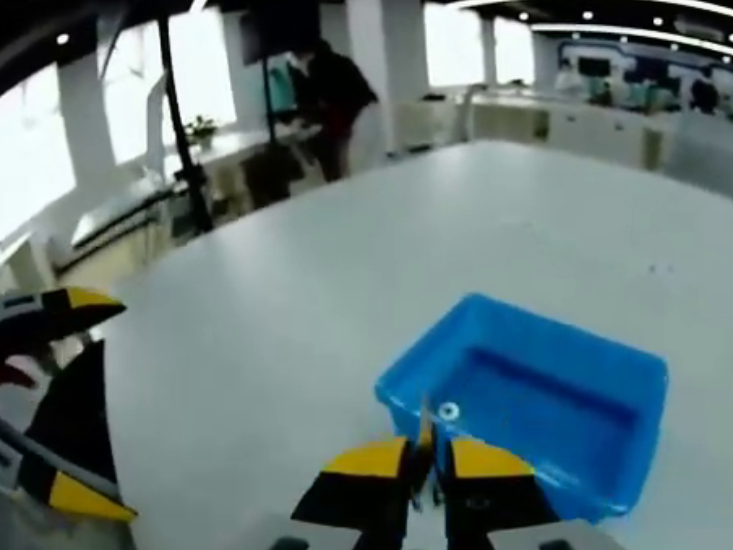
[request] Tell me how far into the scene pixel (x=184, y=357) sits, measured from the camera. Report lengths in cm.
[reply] 34.7
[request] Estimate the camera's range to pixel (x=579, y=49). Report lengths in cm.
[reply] 368.2
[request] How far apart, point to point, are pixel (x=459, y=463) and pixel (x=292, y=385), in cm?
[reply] 23.4
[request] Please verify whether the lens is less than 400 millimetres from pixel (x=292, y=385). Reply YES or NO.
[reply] YES
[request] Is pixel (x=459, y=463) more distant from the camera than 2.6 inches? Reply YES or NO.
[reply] YES
